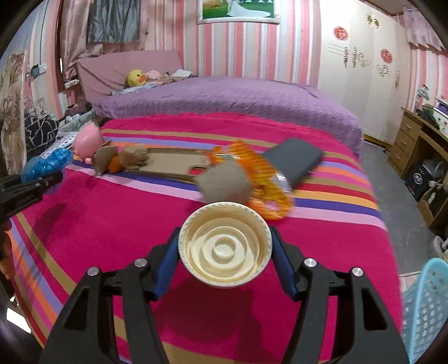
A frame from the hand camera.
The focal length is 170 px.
Checking the spot at pixel [179, 210] against the spot at pixel [202, 326], the farther from the camera turns out to be the spot at pixel [179, 210].
Along the camera's viewing axis, the cream lid at [225, 249] is 11.0 cm out.
The estimated depth of the spot at pixel [152, 88] from the camera is 142.5 cm.
Going straight from the spot at pixel [258, 312] to the cream lid at [225, 249] covers 6.8 cm.
Weighing the spot at pixel [258, 312] against the spot at pixel [187, 212] for camera distance, the nearer is the spot at pixel [258, 312].
The distance from the camera to the spot at pixel [336, 91] comes out to 163.2 cm.
In this image, the depth of the spot at pixel [225, 240] is roughly 11.4 cm.
